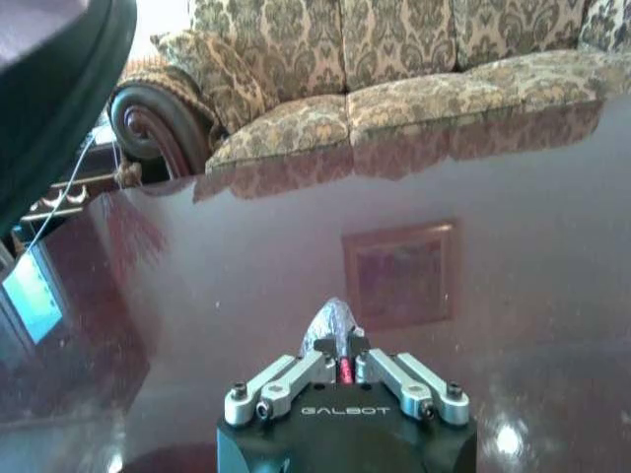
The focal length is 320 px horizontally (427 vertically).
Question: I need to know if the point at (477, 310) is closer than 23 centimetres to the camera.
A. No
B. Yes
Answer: A.

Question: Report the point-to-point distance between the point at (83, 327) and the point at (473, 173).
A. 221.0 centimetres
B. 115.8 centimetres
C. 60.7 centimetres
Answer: C.

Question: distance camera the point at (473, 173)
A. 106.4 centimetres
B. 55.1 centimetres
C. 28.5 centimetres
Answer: B.

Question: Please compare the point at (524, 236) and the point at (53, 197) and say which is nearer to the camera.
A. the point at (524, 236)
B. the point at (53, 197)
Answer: A.

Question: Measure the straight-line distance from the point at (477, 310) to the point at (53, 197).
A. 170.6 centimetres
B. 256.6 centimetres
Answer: A.

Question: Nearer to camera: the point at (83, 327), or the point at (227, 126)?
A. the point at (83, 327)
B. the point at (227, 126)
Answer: A.

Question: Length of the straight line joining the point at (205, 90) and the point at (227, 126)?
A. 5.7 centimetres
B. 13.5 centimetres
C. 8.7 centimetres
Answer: B.

